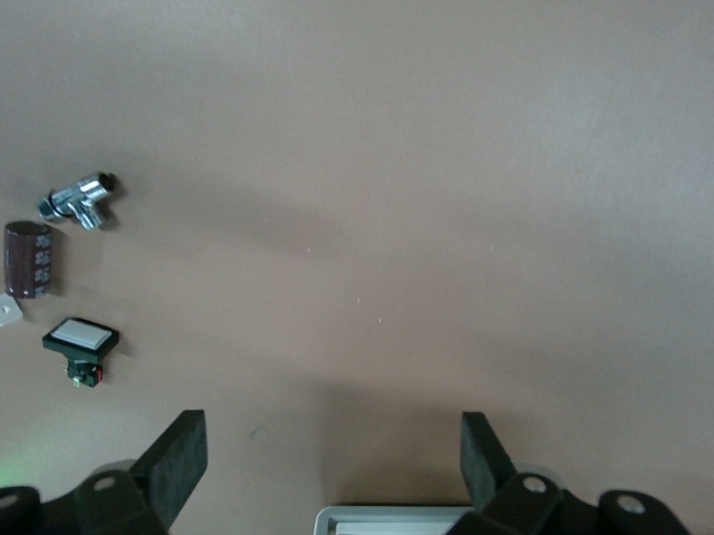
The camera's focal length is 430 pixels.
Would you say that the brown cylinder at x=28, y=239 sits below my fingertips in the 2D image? no
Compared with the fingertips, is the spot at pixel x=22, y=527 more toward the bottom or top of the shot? bottom
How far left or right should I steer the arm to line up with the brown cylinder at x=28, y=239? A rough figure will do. 26 cm left
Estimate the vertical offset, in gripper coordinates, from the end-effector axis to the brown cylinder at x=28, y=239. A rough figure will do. 7 cm up
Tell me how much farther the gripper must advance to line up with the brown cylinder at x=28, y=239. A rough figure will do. 19 cm
